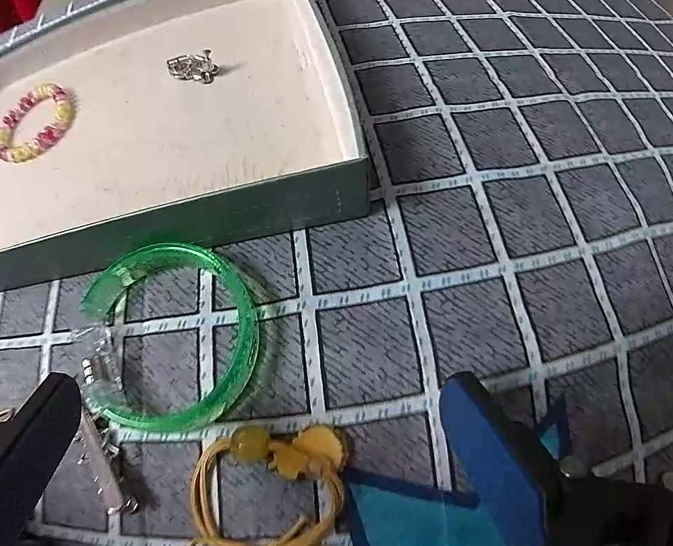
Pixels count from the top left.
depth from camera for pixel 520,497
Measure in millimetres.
70 millimetres
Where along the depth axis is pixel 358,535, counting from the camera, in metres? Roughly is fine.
0.12 metres
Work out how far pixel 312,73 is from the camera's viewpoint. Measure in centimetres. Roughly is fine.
21 centimetres
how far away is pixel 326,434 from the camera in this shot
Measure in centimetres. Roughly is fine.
13 centimetres
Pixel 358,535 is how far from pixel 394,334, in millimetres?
71 millimetres
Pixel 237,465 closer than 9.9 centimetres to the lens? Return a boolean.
false
